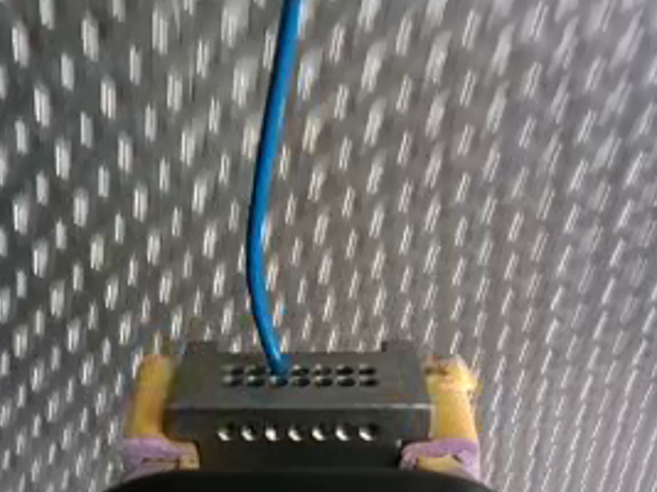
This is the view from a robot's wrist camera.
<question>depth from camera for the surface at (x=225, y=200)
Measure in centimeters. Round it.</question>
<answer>24 centimeters.</answer>
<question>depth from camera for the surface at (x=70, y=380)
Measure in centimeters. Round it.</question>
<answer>28 centimeters.</answer>
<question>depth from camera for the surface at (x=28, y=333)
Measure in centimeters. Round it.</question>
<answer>27 centimeters.</answer>
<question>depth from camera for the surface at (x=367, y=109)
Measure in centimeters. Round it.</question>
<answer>23 centimeters.</answer>
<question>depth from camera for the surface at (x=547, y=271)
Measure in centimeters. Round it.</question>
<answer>28 centimeters.</answer>
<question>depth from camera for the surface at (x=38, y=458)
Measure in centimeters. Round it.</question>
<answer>31 centimeters.</answer>
